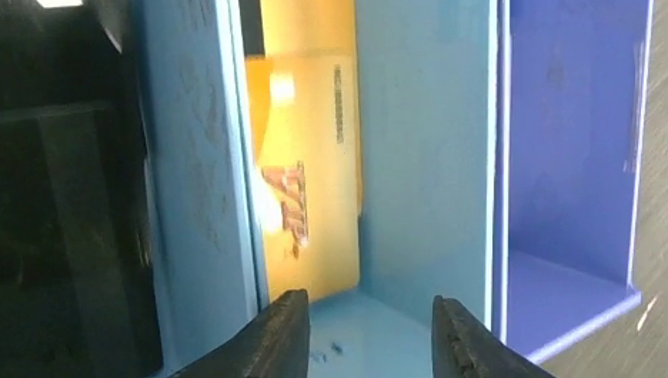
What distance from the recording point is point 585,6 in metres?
0.21

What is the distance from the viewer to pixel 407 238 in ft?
0.68

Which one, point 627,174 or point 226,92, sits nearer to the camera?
point 226,92

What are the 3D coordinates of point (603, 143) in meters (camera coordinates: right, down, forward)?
(0.097, -0.016, 0.217)

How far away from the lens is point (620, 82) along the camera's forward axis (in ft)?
0.68

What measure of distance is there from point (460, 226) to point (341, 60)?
0.07 meters

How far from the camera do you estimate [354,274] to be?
0.764 feet

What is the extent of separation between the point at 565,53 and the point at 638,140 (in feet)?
0.14

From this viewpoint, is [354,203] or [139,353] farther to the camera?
[354,203]

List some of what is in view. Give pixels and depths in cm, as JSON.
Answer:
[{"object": "blue tray", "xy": [431, 94], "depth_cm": 18.4}, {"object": "orange-gold credit card", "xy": [309, 153], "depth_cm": 20.9}]

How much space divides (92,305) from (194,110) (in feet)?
0.23

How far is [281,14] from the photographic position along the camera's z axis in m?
0.20

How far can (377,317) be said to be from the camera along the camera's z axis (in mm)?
217

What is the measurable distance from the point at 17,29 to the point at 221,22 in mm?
61

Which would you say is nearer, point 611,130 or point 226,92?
point 226,92

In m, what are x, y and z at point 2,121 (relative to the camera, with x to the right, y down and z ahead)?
(-0.079, -0.016, 0.153)

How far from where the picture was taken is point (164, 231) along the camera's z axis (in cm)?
18.5

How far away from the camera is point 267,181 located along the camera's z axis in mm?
203
